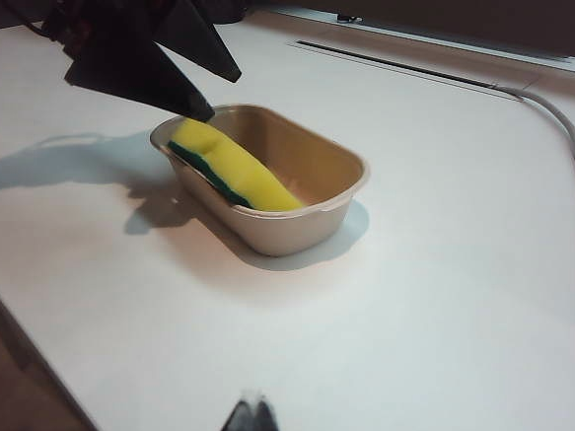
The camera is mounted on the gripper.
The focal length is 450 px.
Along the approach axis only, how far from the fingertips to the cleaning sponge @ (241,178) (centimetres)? 21 centimetres
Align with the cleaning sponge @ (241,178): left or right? left
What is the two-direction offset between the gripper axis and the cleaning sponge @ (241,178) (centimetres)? left by 3 centimetres / down by 4 centimetres
